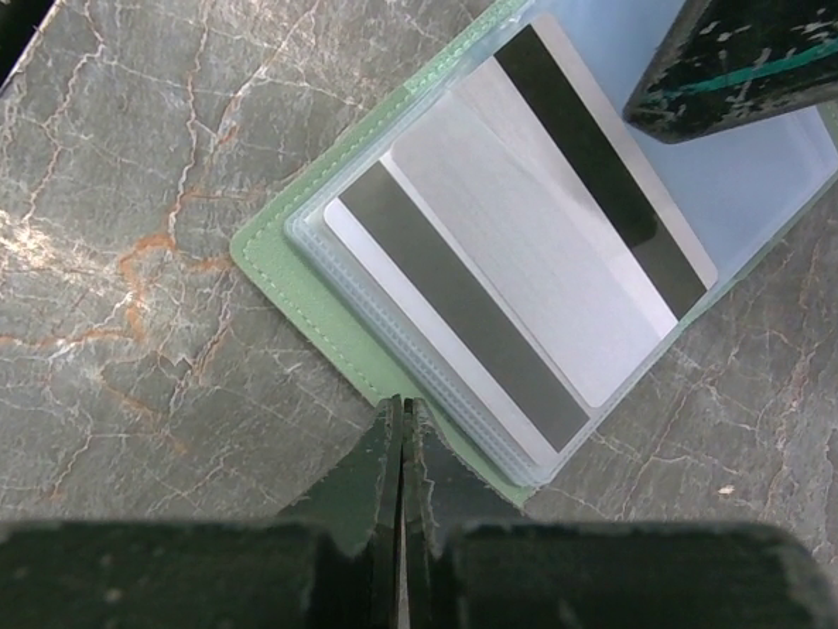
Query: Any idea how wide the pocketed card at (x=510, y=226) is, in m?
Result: My estimate is 0.081 meters.
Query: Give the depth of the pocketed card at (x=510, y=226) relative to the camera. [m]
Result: Close to 0.147 meters.
